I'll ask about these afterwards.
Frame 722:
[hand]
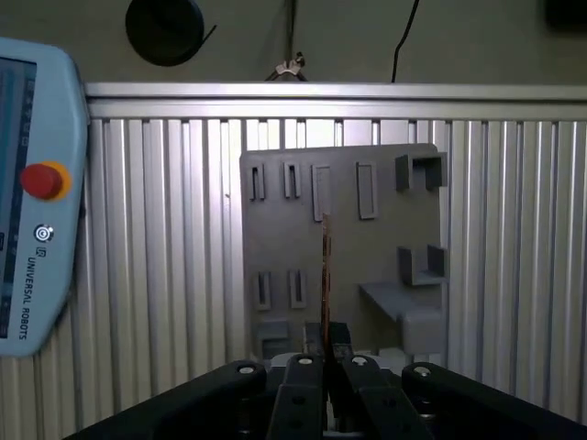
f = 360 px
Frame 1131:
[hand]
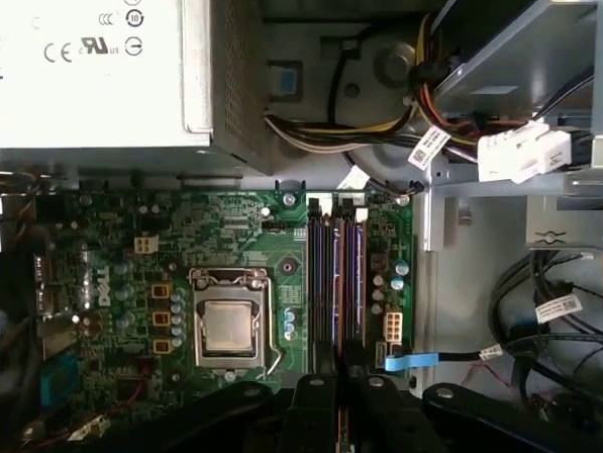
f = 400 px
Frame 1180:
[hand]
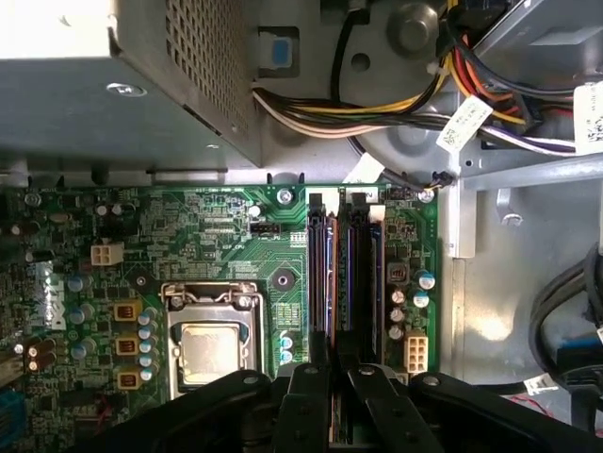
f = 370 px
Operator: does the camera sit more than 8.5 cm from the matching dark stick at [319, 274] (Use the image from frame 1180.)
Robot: Yep.
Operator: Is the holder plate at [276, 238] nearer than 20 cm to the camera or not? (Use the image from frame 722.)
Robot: Nope.
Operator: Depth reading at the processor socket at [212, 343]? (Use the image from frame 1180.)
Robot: The distance from the camera to the processor socket at [212, 343] is 19.3 cm.
